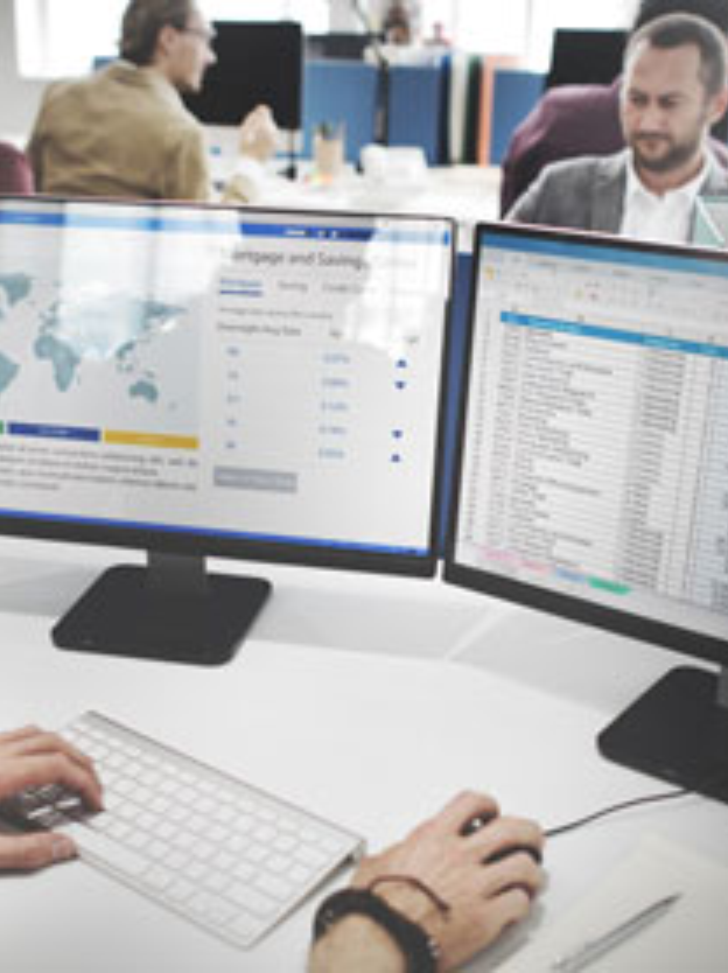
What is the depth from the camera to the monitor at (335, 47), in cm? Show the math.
Opposite edges: (305, 44), (369, 46)
Physical span across the view ≈ 26.9 cm
Apparent span = √((369 - 305)² + (46 - 44)²) = 64 px
Focal length ≈ 1160 px
Depth = focal length × physical span / apparent span = 1160 × 26.9 / 64 = 487.6 cm
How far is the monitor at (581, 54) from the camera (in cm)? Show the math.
Opposite edges: (544, 87), (629, 32)
Physical span across the view ≈ 34.4 cm
Apparent span = √((629 - 544)² + (87 - 32)²) = 101 px
Depth = focal length × physical span / apparent span = 1160 × 34.4 / 101 = 395.1 cm
